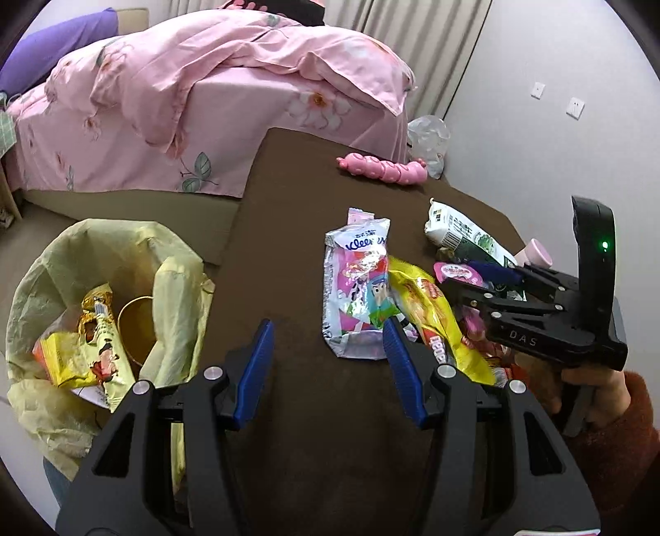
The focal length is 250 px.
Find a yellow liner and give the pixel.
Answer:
[83, 322]

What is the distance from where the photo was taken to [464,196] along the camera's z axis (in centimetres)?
42.5

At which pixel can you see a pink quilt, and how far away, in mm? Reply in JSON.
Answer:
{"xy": [206, 95], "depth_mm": 352}

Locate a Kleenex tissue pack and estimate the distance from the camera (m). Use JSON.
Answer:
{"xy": [359, 285], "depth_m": 0.171}

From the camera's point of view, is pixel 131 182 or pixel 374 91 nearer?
pixel 374 91

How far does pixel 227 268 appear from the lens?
6.62 inches

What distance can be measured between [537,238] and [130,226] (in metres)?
1.182

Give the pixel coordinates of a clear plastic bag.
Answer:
(429, 140)

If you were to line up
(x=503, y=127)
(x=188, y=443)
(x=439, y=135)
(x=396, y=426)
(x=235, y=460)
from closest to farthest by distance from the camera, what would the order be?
(x=188, y=443), (x=235, y=460), (x=396, y=426), (x=503, y=127), (x=439, y=135)

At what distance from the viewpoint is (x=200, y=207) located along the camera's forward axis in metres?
0.545

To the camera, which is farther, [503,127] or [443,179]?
[443,179]

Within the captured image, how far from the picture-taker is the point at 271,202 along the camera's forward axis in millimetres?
226

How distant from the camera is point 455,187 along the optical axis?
1496 mm

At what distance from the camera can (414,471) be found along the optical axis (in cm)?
11.3

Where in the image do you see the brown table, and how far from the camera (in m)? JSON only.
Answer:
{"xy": [314, 215], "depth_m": 0.234}

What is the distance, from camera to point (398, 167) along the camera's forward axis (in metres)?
0.324

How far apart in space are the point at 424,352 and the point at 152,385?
0.334 feet

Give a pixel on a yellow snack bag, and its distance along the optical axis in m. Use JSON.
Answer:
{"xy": [437, 318], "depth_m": 0.167}

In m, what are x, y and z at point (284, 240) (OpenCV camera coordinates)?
(-0.034, -0.018, 0.201)

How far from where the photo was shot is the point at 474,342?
168mm

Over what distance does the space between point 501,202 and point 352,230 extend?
1.210 m

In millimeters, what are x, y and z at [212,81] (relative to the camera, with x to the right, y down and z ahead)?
(-208, -332, 339)

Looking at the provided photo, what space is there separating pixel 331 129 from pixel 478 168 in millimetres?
1287
